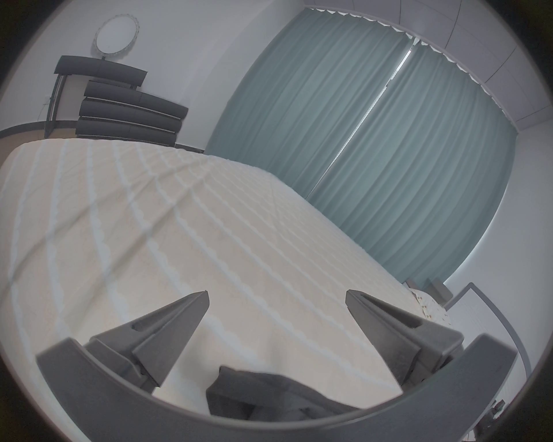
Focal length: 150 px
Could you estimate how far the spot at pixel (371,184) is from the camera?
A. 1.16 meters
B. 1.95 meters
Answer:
A
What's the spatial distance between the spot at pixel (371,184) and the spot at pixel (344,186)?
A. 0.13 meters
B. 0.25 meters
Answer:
B
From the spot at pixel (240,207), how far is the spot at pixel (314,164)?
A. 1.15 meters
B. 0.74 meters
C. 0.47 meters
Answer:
A
